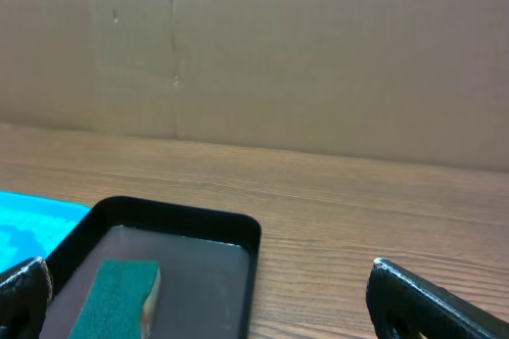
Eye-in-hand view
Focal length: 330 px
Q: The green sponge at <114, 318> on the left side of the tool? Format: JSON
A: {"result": true}
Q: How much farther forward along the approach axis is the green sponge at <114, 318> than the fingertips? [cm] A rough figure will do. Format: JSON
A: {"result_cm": 11}
